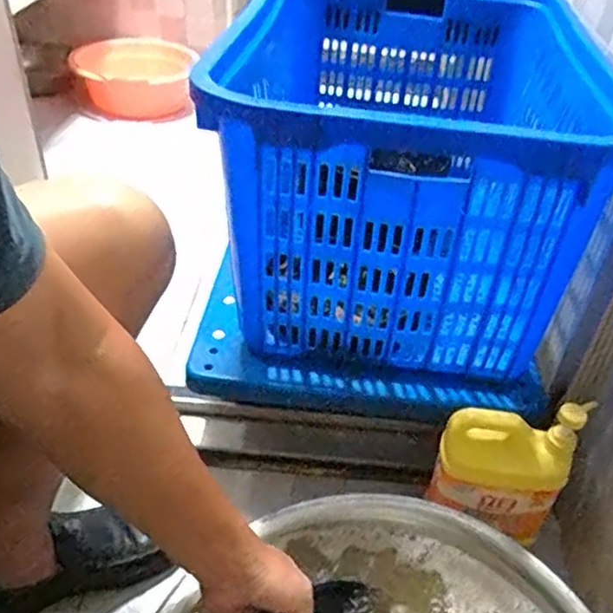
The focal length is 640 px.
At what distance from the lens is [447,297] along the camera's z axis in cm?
70.3

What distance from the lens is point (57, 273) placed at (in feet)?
1.366

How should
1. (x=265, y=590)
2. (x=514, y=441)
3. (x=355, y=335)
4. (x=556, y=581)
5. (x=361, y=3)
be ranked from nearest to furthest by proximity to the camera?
(x=265, y=590)
(x=556, y=581)
(x=514, y=441)
(x=355, y=335)
(x=361, y=3)

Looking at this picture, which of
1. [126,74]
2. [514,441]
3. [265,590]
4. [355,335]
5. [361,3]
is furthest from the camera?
[126,74]

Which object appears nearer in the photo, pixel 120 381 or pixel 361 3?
pixel 120 381

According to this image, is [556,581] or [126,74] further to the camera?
[126,74]

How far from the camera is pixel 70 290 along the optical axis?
0.425 metres

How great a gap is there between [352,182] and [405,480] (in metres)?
0.437

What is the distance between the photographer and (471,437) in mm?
705

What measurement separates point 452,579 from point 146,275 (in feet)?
1.433

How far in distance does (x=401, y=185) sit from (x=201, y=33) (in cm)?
153.7

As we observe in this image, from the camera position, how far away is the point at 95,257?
55.3 centimetres

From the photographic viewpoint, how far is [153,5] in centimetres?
193.1

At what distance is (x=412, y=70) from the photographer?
1146 mm

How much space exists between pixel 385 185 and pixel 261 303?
226 mm

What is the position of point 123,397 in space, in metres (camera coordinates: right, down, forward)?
(-0.128, 0.064, 0.453)

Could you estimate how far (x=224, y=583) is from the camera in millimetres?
540

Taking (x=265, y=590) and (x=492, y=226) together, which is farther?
(x=492, y=226)

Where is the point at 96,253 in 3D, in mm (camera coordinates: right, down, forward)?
(-176, -44, 550)

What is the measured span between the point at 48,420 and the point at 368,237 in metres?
0.368

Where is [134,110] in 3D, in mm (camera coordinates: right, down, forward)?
(-462, -530, 1770)

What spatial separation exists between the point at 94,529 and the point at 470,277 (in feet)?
1.697

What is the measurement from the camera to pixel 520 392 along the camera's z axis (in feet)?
2.641
